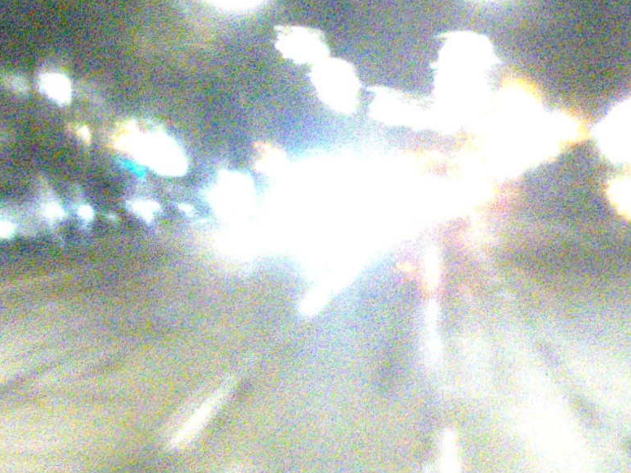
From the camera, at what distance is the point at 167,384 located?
21.2m

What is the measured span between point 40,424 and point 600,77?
1912 inches

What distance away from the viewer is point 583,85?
65307 mm

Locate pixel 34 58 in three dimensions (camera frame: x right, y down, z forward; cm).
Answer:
(-658, -413, 6571)

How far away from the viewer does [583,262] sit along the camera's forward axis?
65.4 meters

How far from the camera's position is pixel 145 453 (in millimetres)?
15894

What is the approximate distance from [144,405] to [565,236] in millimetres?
46851

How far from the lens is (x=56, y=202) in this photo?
2397 inches

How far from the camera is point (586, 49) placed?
214 ft

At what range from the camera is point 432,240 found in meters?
78.5

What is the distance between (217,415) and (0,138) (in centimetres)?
3813

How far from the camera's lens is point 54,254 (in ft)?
201

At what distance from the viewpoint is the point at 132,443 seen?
55.7 ft

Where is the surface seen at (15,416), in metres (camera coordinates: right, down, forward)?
(-2.02, 1.21, 18.95)

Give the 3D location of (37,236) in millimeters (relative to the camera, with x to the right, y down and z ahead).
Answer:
(-6010, 13, 60815)

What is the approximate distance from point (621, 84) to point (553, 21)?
7.15 feet
